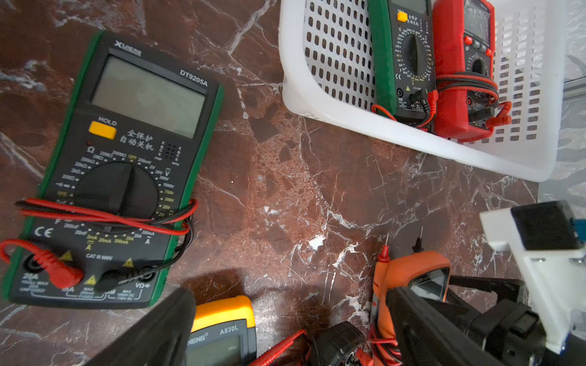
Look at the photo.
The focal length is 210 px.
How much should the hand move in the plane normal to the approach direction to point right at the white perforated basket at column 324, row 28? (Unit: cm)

Right by 3.8 cm, up by 12.8 cm

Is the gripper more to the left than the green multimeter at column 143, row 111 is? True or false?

False

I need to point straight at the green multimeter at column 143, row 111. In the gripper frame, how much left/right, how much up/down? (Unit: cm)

Left by 10.4 cm, up by 6.5 cm

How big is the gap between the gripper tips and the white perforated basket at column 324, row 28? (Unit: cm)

About 25.6 cm

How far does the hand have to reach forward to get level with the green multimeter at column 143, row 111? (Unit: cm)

About 8.8 cm

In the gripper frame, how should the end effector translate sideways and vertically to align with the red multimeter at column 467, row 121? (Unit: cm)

Right by 20.6 cm, up by 3.9 cm

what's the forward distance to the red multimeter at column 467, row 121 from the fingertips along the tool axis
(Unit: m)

About 0.182 m

